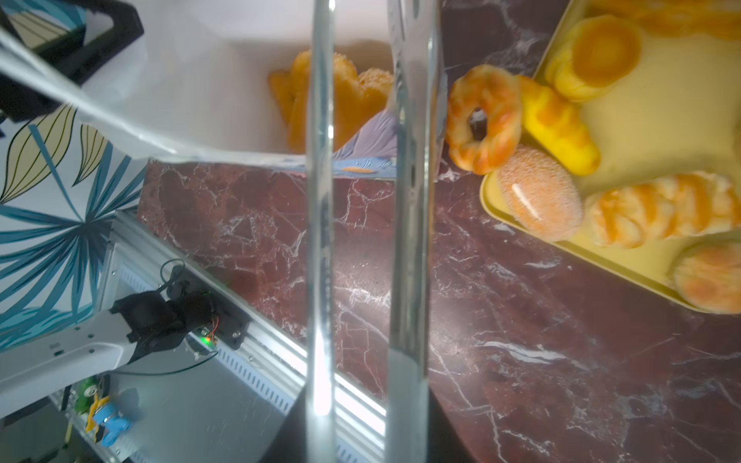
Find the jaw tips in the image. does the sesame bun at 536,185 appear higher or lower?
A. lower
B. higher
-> B
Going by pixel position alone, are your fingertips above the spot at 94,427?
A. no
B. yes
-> B
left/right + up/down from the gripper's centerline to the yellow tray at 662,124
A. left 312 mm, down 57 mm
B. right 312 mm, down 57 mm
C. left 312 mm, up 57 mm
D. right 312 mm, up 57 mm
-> D
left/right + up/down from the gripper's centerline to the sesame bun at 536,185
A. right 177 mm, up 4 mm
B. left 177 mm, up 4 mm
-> A
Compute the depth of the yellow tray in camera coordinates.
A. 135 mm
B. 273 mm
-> B
